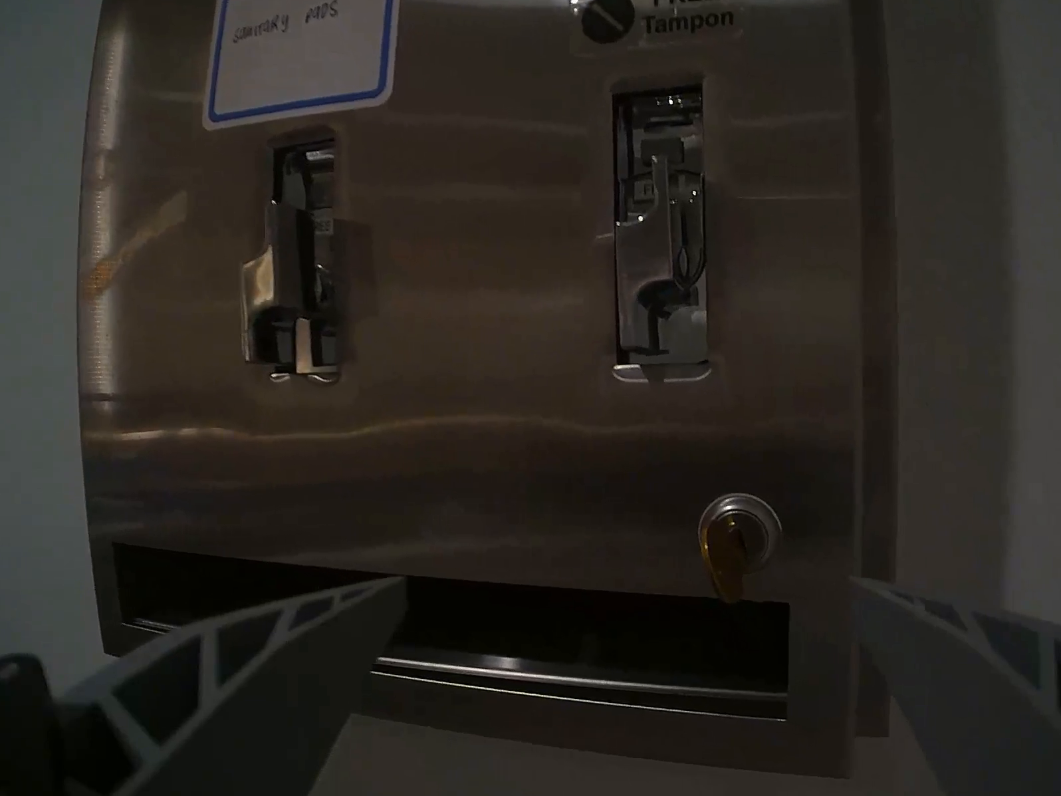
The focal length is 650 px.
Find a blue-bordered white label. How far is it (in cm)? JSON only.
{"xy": [304, 36], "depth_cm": 20.7}
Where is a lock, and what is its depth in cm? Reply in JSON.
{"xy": [735, 526], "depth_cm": 18.1}
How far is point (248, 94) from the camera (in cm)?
21.3
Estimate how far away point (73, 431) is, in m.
0.314
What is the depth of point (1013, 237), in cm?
21.7
